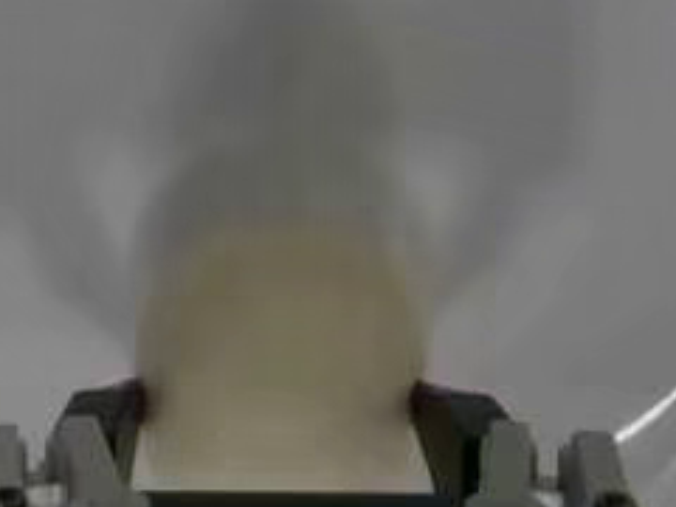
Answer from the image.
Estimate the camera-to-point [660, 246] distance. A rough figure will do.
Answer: Estimated at 28 cm.
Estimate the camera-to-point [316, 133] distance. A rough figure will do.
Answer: Estimated at 25 cm.
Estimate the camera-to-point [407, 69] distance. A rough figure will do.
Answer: Estimated at 26 cm.
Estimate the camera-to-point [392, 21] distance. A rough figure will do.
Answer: Estimated at 25 cm.
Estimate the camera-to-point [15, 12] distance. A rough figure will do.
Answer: Estimated at 23 cm.
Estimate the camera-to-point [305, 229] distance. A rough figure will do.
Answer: Estimated at 25 cm.
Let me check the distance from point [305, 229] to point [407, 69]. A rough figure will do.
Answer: About 5 cm, straight-line.
